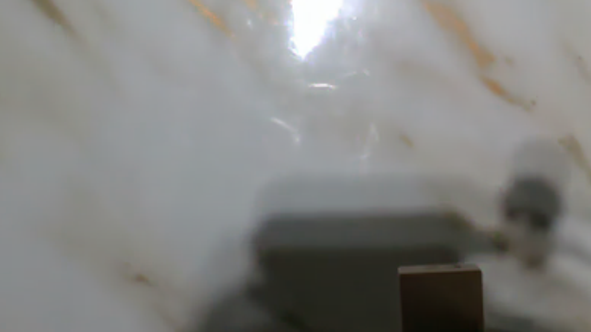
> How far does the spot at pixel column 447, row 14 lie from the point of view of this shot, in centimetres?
The depth is 31.4cm.
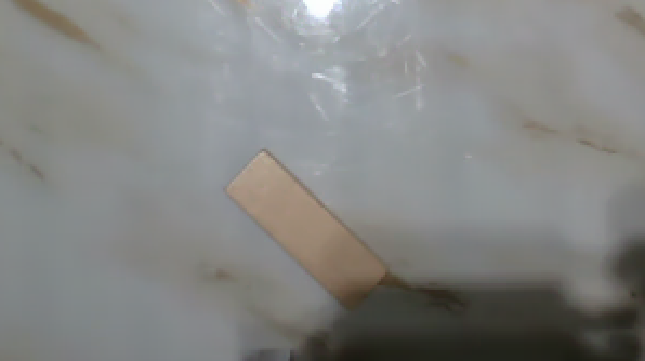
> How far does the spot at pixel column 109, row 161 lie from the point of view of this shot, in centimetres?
The depth is 42.8cm.
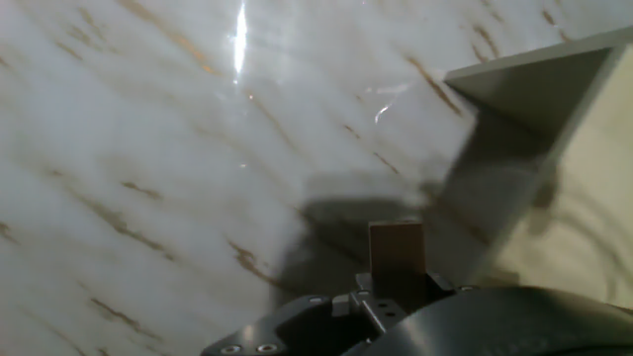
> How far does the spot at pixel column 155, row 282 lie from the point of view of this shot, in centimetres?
The depth is 48.8cm.
